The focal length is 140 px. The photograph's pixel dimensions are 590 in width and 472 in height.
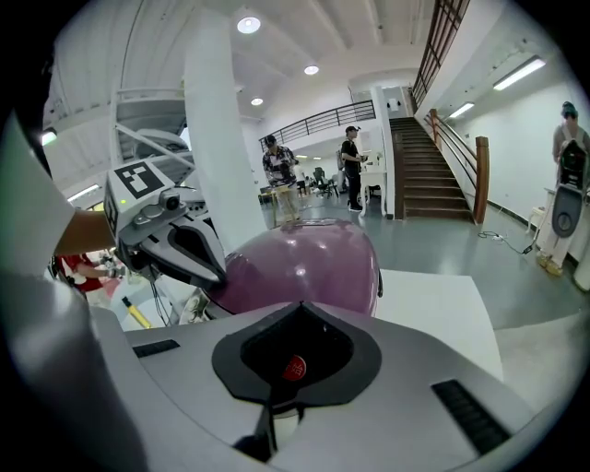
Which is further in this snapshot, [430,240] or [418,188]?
[418,188]

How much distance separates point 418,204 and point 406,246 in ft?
3.996

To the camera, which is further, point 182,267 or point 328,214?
point 328,214

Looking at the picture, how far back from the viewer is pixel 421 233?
4.858ft

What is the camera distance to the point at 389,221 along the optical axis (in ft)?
6.568

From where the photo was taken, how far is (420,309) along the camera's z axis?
0.882 ft

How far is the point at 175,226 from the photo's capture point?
0.482 feet

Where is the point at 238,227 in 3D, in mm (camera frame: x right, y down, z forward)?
(-377, -44, 778)

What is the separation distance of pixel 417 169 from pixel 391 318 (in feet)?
11.100

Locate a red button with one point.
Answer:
[292,369]

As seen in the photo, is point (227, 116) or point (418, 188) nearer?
point (227, 116)

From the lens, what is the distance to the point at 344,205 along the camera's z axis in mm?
3433

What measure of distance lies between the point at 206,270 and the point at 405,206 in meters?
2.610

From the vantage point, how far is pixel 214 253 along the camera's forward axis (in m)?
0.156

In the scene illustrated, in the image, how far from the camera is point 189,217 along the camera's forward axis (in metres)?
0.172

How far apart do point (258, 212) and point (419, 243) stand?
1.724 metres

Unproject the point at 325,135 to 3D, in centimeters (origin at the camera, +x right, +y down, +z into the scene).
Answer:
(105.8, -442.3, 541.7)

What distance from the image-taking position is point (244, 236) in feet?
2.677
